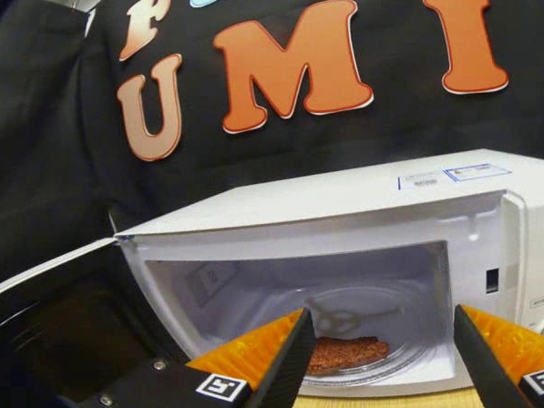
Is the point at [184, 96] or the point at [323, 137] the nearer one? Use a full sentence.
When the point at [184, 96] and the point at [323, 137] are compared by distance to the camera, the closer is the point at [323, 137].
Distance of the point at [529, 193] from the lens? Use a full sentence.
The photo places the point at [529, 193] at a depth of 100 millimeters.
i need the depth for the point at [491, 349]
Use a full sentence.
The point at [491, 349] appears at a camera distance of 79 millimeters.
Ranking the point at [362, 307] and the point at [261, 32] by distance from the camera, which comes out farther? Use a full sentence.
Looking at the point at [362, 307] and the point at [261, 32], the one further back is the point at [261, 32].
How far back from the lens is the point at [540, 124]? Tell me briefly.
The point at [540, 124] is at a depth of 379 millimeters.
